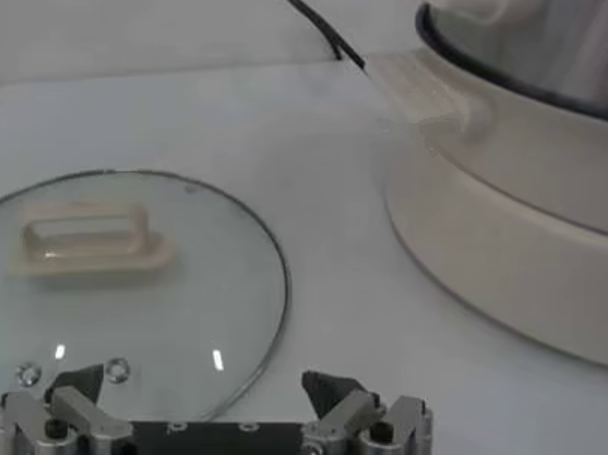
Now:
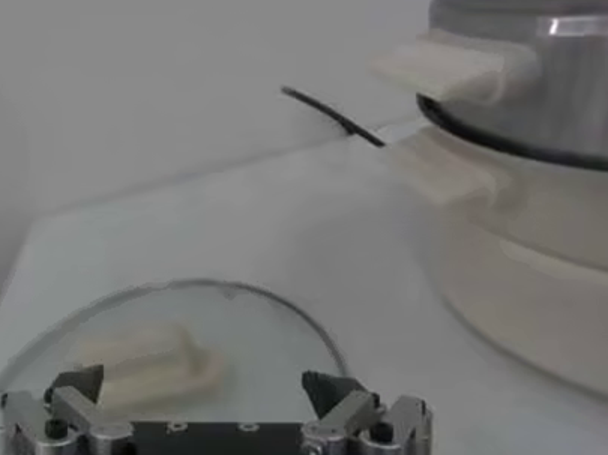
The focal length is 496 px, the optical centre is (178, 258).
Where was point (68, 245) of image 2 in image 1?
[32, 117]
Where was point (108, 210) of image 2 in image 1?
[79, 89]
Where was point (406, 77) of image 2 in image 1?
out of view
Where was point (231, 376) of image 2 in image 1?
[180, 264]
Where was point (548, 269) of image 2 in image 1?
[495, 205]
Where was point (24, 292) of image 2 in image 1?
out of view
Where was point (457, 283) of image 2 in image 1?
[408, 211]
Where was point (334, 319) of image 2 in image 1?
[286, 228]
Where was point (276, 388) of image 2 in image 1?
[221, 281]
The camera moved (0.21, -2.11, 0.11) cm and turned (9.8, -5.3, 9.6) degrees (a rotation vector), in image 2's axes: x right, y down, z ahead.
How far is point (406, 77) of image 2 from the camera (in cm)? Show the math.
In image 1: out of view, so can't triangulate
Depth by eye ≈ 24.0 cm
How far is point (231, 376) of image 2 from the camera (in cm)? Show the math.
In image 1: (180, 264)
Lens distortion: small
With the camera's turn undone = (180, 264) rotated by (-9.8, 5.3, -9.6) degrees = (235, 345)
Shift in y = 345 - 376 = -31 px
Pixels from centre = 345 - 258 = 87 px
Depth = (focal length · move down - pixels from centre · move ahead) / shift = (496 · (-2.11) - 87 · 0.11) / (-31) = (-1046.56 - 9.57) / (-31) = -1056.13 / (-31) = 34.1 cm
